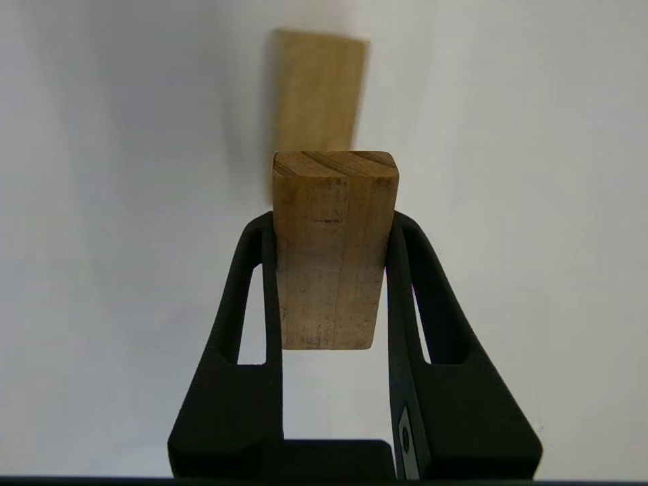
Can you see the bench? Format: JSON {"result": false}
Does this frame include the rectangular building block? Format: JSON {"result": true}
